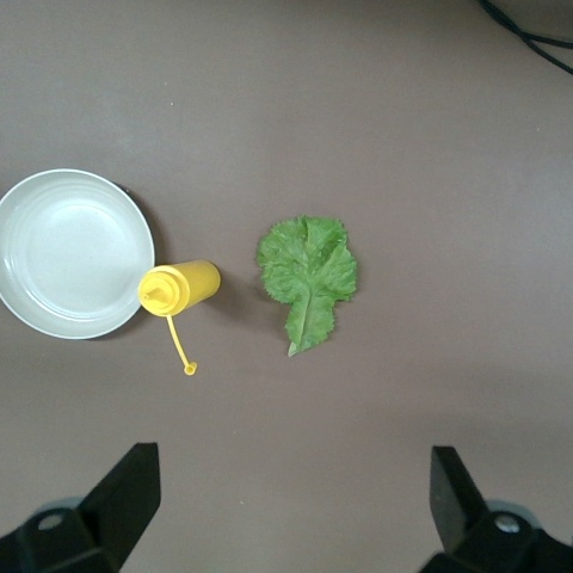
**Question:** Is the yellow squeeze bottle positioned to the left or right of the gripper in this frame?
**Answer:** Left

**Question:** What is the up/down distance the TCP must travel in the tool frame to align with the lettuce leaf, in centimeters? Round it.
**Answer:** Up by 4 centimetres

**Question:** Ignoring left-right and up-down, how far ahead of the fingers along the gripper's pointing direction is the yellow squeeze bottle, in centimeters? Round it.
**Answer:** About 26 centimetres

**Question:** How much further along its pointing direction must the tool tip go to reach the level of the lettuce leaf, in centimeters? Round it.
**Answer:** About 40 centimetres

